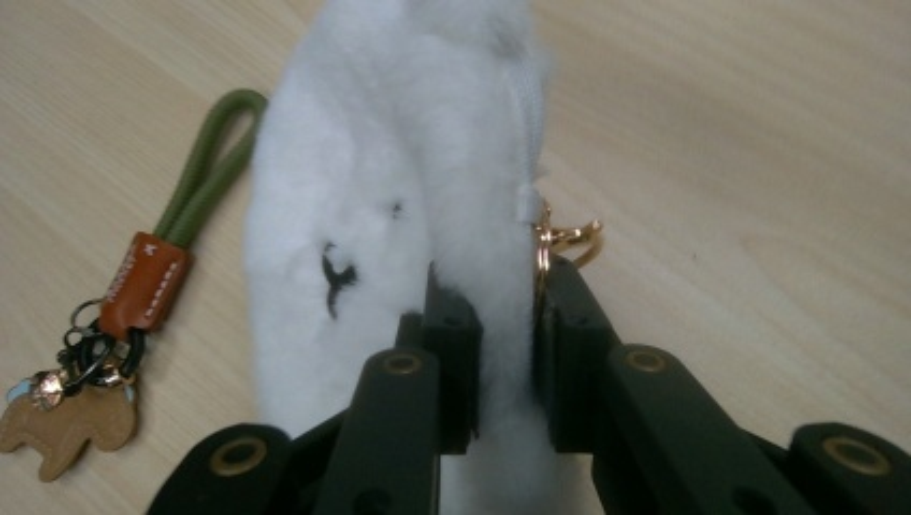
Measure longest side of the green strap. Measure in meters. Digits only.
0.066
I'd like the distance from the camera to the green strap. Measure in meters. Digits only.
0.186
